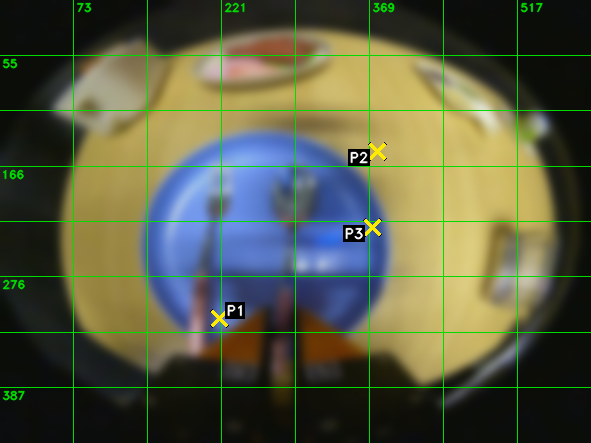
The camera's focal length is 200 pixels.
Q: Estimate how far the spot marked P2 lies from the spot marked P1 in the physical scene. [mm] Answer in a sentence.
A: In the real scene, the spot marked P1 and the spot marked P2 are separated by 231 millimetres, point to point.
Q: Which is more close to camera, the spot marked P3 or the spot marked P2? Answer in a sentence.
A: Of the two, the spot marked P3 and the spot marked P2, the one nearest the camera is the spot marked P3.
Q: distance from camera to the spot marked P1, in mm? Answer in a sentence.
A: Relative to the camera, the spot marked P1 sits at a depth of 154 millimetres.
